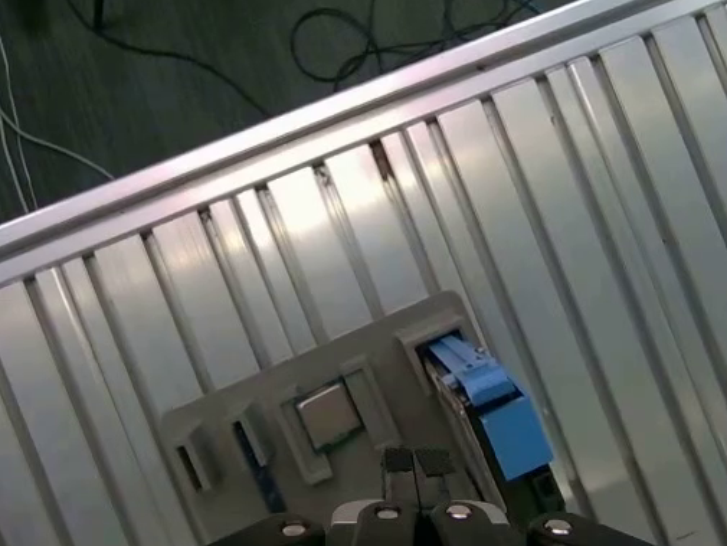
**Question:** How far does the camera sit from the surface at column 667, row 90? Round it.
**Answer:** 38 cm

**Question:** Between the disk at column 498, row 418 and the surface at column 108, row 468, which is nearer the lens?
**Answer:** the disk at column 498, row 418

**Question:** How far from the camera would you say the surface at column 36, row 417 is? Round it.
**Answer:** 37 cm

**Question:** Depth estimate for the surface at column 552, row 151, please. Round it.
**Answer:** 38 cm

**Question:** does the surface at column 134, row 186 exceed 70 cm in distance from the camera
(yes/no)
**Answer:** no

**Question:** Need depth of the surface at column 242, row 455 from the camera. Round it.
**Answer:** 34 cm

